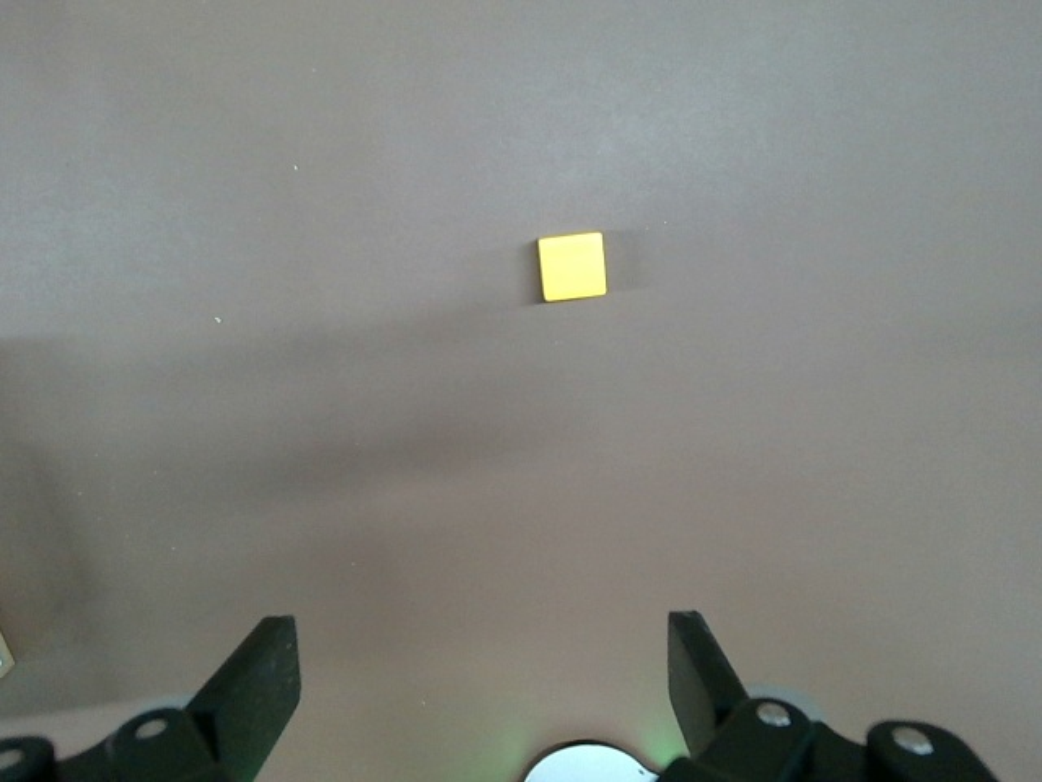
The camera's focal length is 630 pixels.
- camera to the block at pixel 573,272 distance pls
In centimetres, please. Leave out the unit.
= 50.2
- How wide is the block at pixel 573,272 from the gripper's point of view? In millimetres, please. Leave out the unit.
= 52
